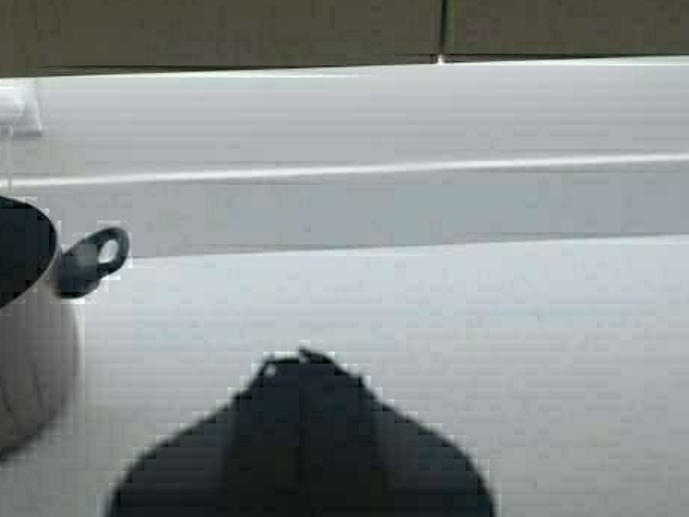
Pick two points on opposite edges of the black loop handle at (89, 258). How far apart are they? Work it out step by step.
Physical size ~ 3.5 cm
Edges: (75, 243), (104, 276)
Apparent size = sqrt((104 - 75)**2 + (276 - 243)**2) = 44 px
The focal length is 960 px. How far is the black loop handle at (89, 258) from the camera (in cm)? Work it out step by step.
Distance = focal length * physical size / apparent size = 960 * 3.5 / 44 = 76.4 cm
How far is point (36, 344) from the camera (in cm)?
69.7
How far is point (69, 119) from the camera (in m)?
0.91
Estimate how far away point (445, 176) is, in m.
0.93
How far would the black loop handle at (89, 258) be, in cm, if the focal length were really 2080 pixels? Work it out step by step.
Distance = focal length * physical size / apparent size = 2080 * 3.5 / 44 = 165.5 cm
